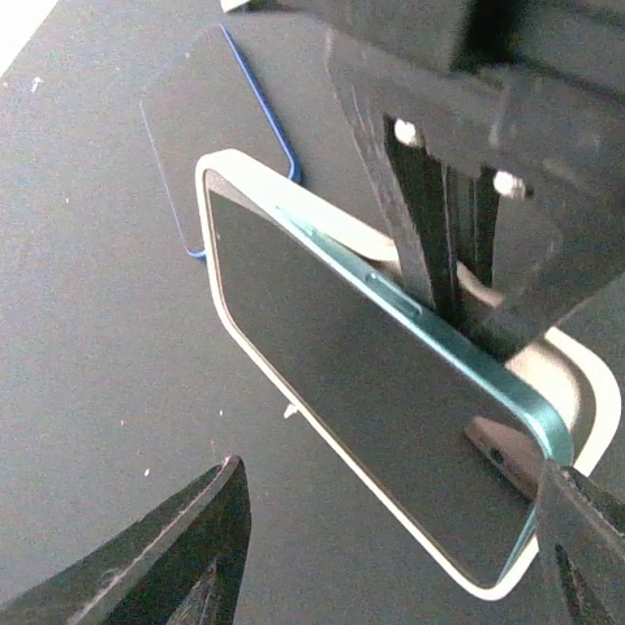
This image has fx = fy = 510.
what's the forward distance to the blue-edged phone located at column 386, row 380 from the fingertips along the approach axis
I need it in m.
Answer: ~0.036 m
